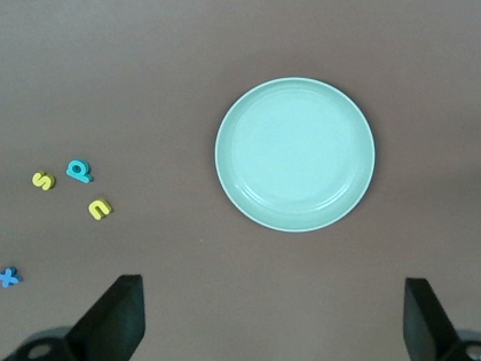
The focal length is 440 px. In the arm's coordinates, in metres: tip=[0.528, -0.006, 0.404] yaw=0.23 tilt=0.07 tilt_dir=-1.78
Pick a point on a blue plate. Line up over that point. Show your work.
Blue plate: pixel (296, 150)
Going straight down, the gripper lands at: (304, 118)
Error right in the picture ~ -0.011 m
Error up in the picture ~ -0.043 m
Picture right, in the arm's axes = (cos(yaw), sin(yaw)) = (cos(0.23), sin(0.23)) = (0.974, 0.228)
Picture up, in the arm's axes = (-sin(yaw), cos(yaw)) = (-0.228, 0.974)
Move = error right * picture right + error up * picture up = -0.011 * (0.974, 0.228) + (-0.043) * (-0.228, 0.974) = (-0.001, -0.044) m
New position = tip + move = (0.528, -0.006) + (-0.001, -0.044) = (0.527, -0.050) m
Distance to move = sqrt((-0.001)**2 + (-0.044)**2) = 0.044 m
Lined up before the move (within 0.02 m)? 0.044 >= 0.02, so no
